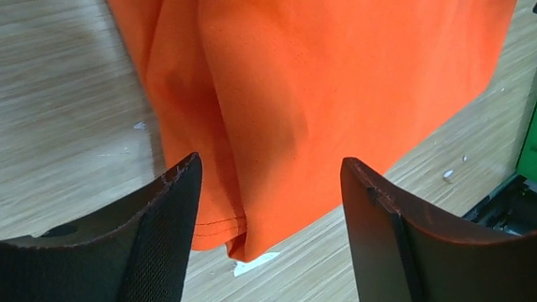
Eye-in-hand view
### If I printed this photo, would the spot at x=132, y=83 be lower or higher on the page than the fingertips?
higher

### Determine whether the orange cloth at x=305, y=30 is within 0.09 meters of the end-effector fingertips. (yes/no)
yes

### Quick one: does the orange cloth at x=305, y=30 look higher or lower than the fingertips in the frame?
higher

